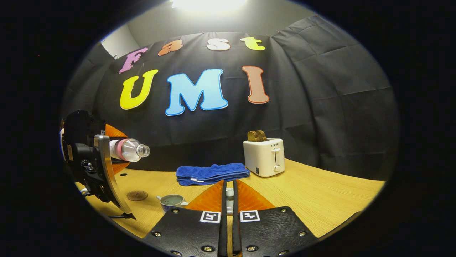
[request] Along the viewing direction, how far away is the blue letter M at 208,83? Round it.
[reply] 66 cm
